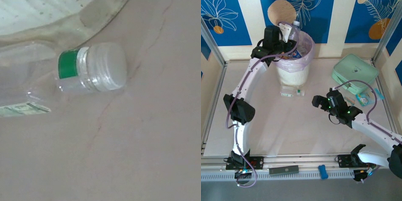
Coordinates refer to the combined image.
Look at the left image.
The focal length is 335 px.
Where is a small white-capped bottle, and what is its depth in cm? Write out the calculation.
Position in the image: (42, 80)
Endpoints: (38, 41), (45, 112)
Span in the image = sqrt((45 - 38)**2 + (112 - 41)**2) = 71 px
True span ~ 6.4 cm
Distance = focal length * true span / span in the image = 335 * 6.4 / 71 = 30.2 cm
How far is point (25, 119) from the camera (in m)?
0.35
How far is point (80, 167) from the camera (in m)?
0.30
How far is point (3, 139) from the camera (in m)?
0.36
